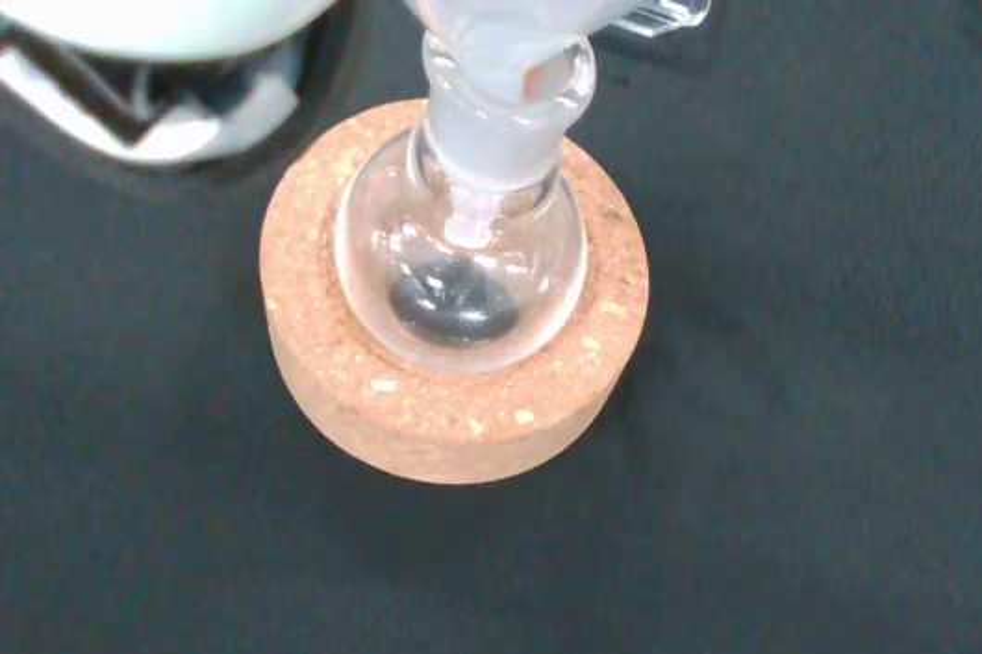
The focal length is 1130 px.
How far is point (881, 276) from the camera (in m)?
0.284
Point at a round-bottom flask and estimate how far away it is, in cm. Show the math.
Location: (458, 236)
Edges: (344, 199), (579, 210)
Span in pixels = √((579 - 344)² + (210 - 199)²) = 235 px
Physical span ≈ 4.5 cm
Distance = focal length · physical span / span in pixels = 1130 · 4.5 / 235 = 21.6 cm
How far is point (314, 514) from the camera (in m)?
0.234
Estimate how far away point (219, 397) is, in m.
0.239
